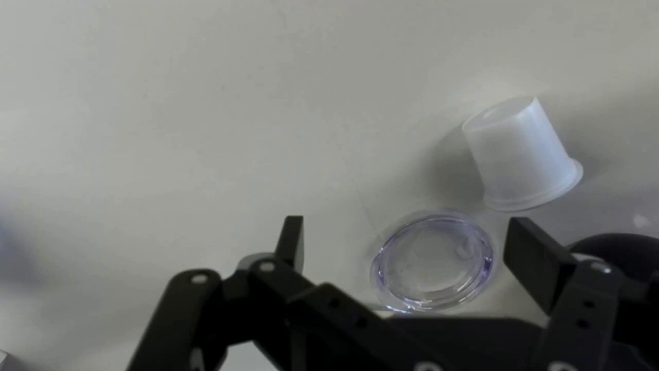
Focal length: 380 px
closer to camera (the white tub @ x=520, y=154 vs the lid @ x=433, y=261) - The white tub
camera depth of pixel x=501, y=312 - 28.3 centimetres
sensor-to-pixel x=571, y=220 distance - 24.7 centimetres
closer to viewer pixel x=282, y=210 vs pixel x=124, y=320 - Pixel x=282, y=210
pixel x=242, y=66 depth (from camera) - 20.0 centimetres
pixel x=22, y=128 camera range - 21.4 centimetres
